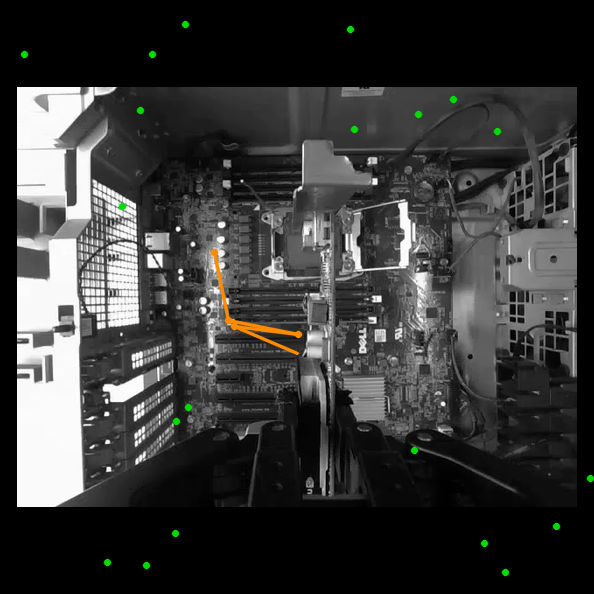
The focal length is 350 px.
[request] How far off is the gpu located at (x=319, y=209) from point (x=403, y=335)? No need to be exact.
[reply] 0.24 metres
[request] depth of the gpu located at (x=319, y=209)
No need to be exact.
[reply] 0.14 metres
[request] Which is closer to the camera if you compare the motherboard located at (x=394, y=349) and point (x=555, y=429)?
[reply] Point (x=555, y=429)
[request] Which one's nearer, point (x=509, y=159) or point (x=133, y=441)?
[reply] Point (x=133, y=441)
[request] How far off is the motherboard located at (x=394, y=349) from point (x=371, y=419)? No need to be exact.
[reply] 0.07 metres
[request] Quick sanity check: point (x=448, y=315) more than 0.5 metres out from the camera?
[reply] No
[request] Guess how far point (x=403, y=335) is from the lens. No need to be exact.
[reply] 0.35 metres
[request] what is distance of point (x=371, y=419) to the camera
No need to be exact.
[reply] 0.34 metres
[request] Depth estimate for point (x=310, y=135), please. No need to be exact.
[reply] 0.31 metres
